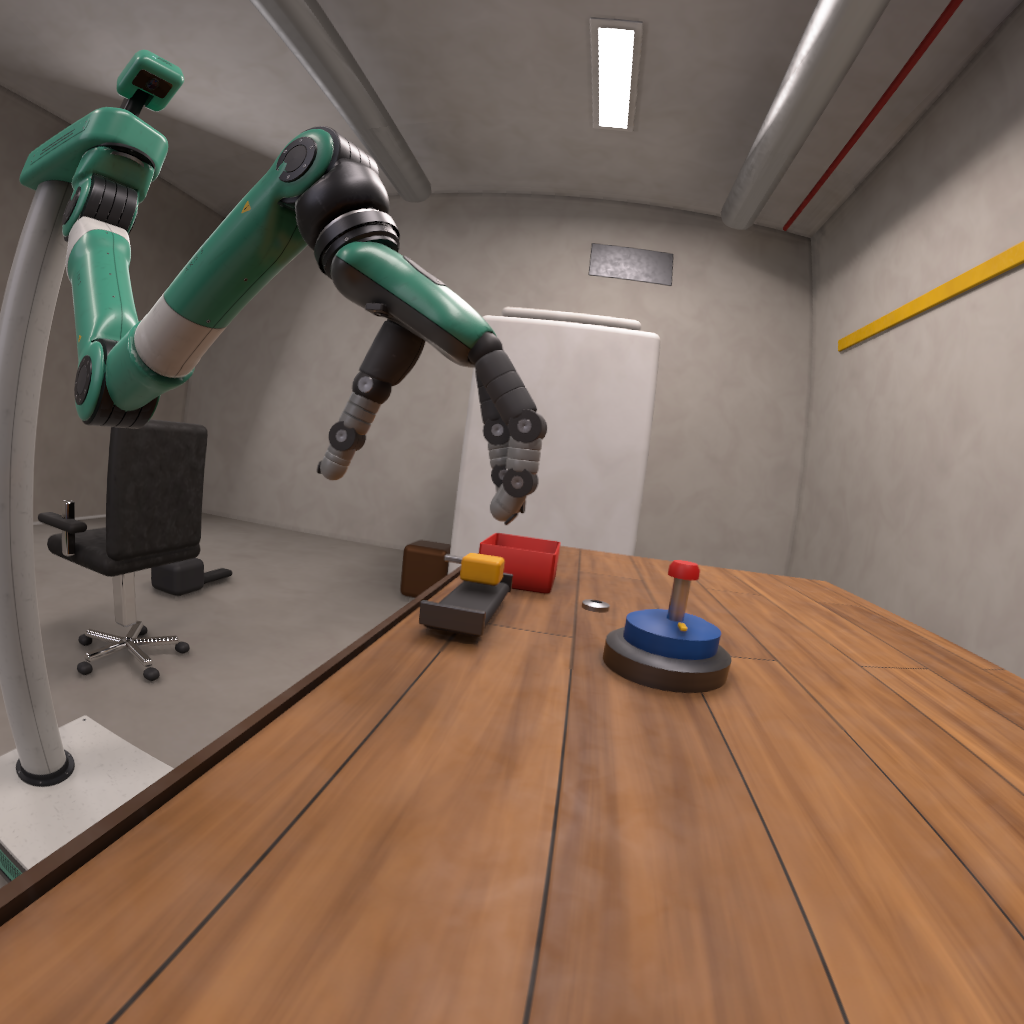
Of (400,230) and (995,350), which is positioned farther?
(400,230)

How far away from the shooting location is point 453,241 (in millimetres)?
5052

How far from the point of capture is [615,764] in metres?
0.330

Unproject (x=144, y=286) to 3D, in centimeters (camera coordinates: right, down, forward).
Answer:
(-445.8, -273.6, 448.3)

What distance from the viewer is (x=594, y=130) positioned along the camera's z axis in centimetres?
352.9

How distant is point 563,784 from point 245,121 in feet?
18.663

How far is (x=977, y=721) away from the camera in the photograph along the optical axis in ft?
1.185

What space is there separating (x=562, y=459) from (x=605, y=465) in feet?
0.856

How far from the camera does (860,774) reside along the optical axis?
300 millimetres

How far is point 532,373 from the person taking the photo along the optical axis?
2.970 meters

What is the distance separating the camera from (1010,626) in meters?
1.582

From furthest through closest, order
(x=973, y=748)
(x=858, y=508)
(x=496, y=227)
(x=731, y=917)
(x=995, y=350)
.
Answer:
(x=496, y=227) > (x=858, y=508) > (x=995, y=350) > (x=973, y=748) > (x=731, y=917)

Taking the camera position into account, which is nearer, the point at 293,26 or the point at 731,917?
the point at 731,917

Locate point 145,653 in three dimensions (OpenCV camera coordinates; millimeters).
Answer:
(-1604, 619, 1719)

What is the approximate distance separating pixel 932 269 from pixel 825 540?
8.460ft

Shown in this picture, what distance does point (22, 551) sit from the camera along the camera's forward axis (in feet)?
2.020

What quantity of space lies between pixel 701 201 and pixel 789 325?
1645mm

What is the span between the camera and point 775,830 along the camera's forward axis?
246 mm

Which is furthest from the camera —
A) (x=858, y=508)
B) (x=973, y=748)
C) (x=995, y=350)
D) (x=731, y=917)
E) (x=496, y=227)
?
(x=496, y=227)

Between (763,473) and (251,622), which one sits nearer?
(251,622)

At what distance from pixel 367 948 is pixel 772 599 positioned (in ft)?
3.384

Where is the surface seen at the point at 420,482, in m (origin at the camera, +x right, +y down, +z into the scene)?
(-0.982, -0.317, 5.300)

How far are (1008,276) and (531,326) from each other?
3009 mm
